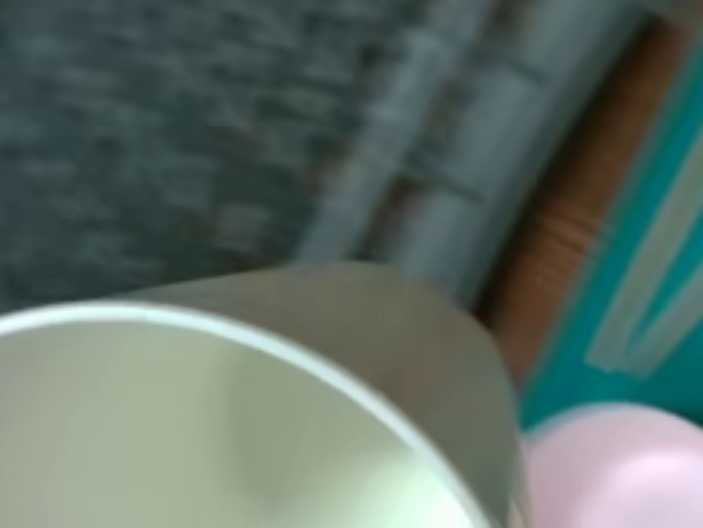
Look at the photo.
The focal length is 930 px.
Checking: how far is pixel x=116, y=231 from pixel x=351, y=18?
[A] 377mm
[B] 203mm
[B]

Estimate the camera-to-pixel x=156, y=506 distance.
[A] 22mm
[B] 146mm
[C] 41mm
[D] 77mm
[B]

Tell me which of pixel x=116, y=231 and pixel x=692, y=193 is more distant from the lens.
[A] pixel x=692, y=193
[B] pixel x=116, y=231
[B]

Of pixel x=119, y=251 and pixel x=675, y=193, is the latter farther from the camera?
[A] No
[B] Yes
[A]

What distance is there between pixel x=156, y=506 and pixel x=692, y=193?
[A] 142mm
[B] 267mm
[B]

